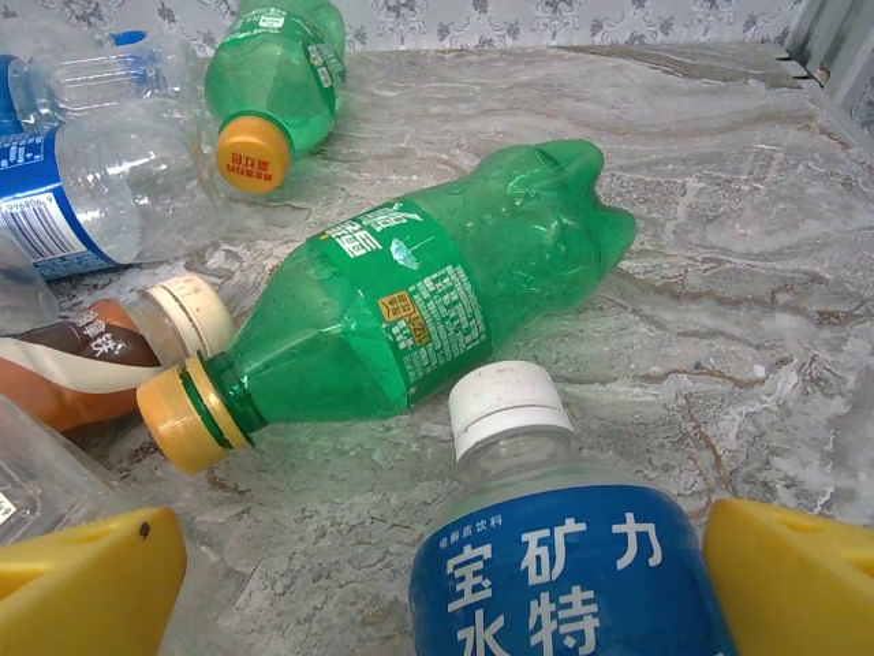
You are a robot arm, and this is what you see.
The green bottle at [392, 301] width? In m, please. -> 0.057
What's your best estimate of how long the green bottle at [392, 301] is? In m, please. -> 0.149
Is the blue label at [575, 570] farther from the camera than the green bottle at [392, 301], or is it the other way around? -> green bottle
